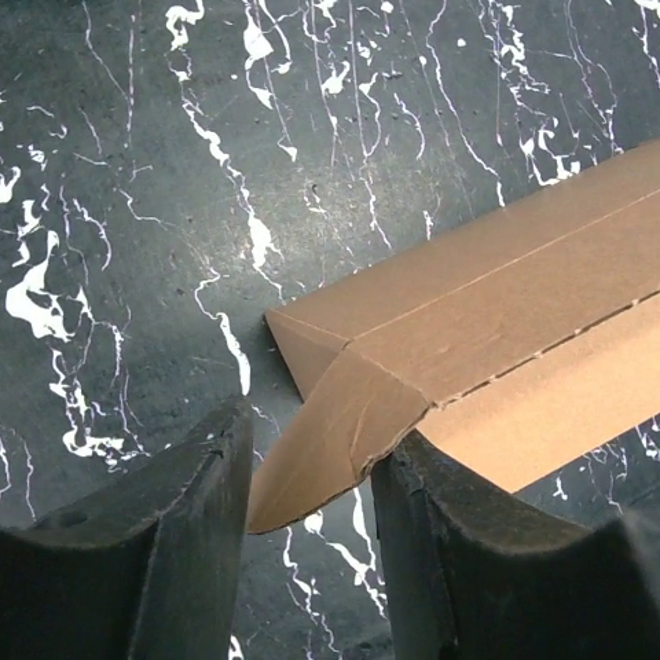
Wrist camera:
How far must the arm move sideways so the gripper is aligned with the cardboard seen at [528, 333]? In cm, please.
Right: 5.4 cm
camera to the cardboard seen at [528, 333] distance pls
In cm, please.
~14.6 cm
